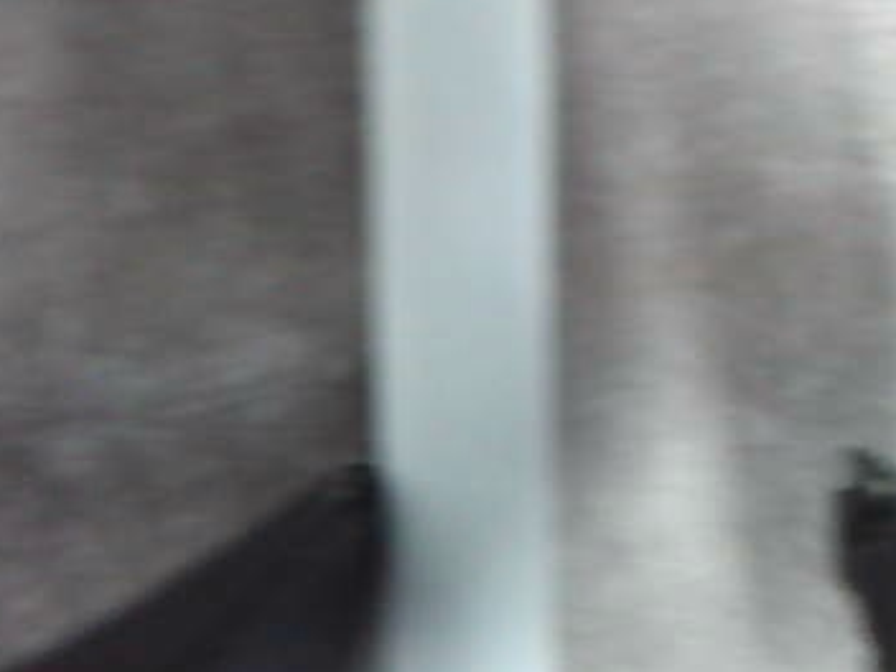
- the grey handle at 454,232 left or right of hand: left
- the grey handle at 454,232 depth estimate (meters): 0.118
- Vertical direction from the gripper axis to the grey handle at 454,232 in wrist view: up
